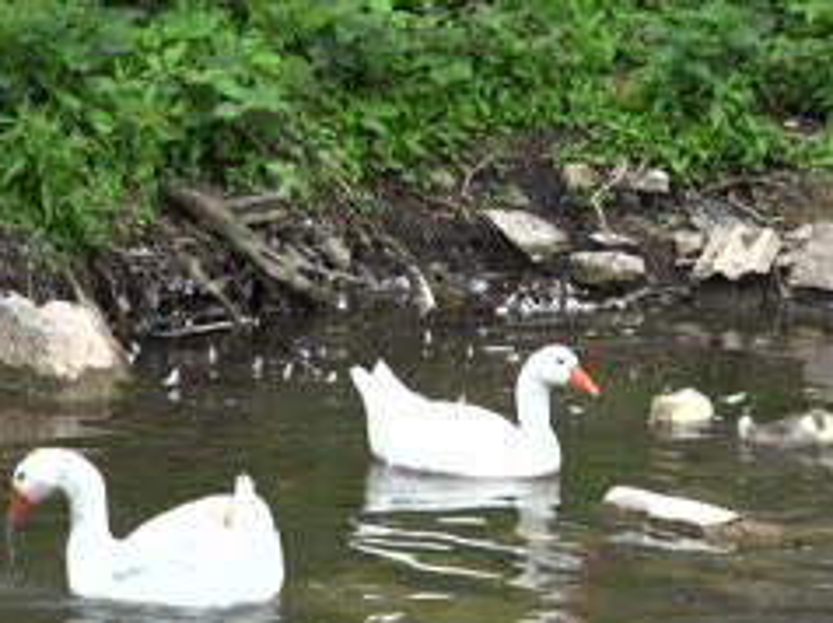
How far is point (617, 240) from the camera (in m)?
18.766
